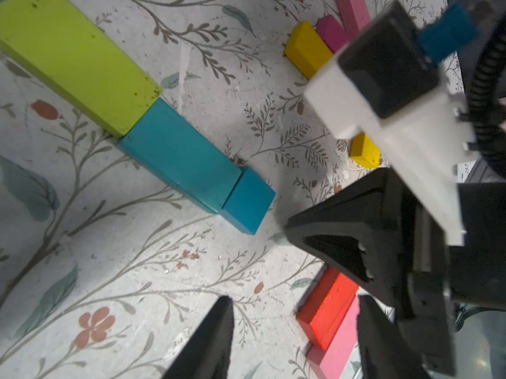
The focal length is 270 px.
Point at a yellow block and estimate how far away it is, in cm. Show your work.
Position in the image: (36, 26)
Opposite edges: (45, 83), (95, 26)
Size in the image = √((95 - 45)² + (83 - 26)²) = 76 px
Real size ≈ 3.1 cm
Depth = focal length × real size / size in the image = 270 × 3.1 / 76 = 11.0 cm
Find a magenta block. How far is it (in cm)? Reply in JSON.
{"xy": [330, 30], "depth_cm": 24.0}
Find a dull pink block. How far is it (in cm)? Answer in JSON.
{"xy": [327, 362], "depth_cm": 20.7}
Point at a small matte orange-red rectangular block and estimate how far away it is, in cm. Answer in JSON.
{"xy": [322, 314], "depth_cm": 20.8}
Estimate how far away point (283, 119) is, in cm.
21.1
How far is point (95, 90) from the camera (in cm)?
12.0
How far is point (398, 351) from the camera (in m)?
0.069
